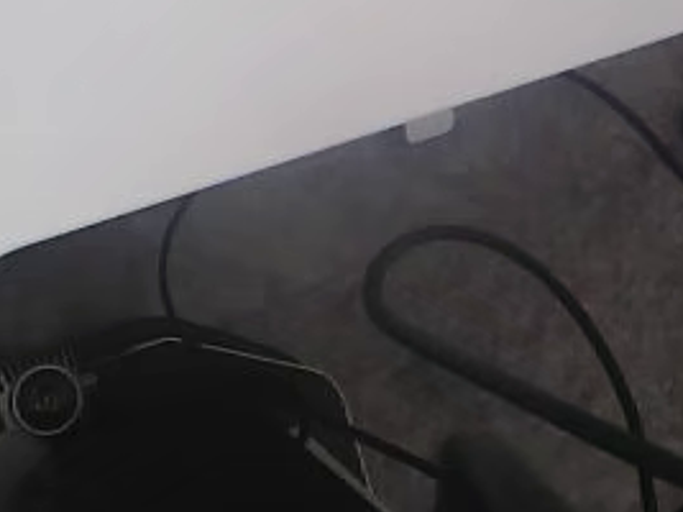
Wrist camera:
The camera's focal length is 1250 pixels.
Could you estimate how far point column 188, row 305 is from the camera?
Approximately 114.9 centimeters.
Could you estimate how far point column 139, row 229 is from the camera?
Approximately 112.2 centimeters.
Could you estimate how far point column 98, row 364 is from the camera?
Approximately 94.0 centimeters.
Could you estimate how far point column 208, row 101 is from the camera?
Approximately 36.9 centimeters.
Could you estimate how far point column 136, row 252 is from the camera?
Approximately 111.9 centimeters.
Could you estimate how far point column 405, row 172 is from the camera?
Approximately 128.1 centimeters.
